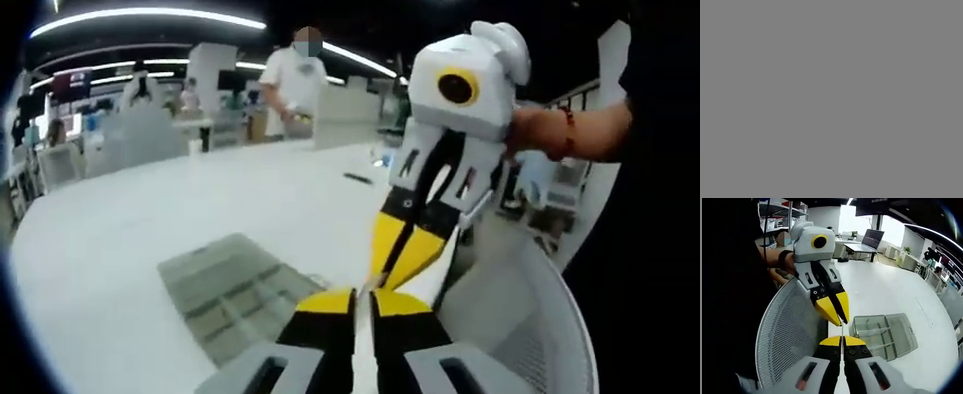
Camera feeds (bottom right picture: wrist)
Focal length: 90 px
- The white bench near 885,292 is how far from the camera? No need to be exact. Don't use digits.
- forty-five centimetres
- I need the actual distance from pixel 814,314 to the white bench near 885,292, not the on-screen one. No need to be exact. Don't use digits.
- forty centimetres
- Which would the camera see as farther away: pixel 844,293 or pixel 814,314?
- pixel 814,314
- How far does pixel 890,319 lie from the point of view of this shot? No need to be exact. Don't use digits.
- twenty-eight centimetres
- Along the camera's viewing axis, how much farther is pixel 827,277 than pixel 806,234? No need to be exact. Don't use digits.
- five centimetres
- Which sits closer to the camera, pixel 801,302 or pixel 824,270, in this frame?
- pixel 824,270
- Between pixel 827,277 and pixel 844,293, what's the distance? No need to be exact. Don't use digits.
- four centimetres
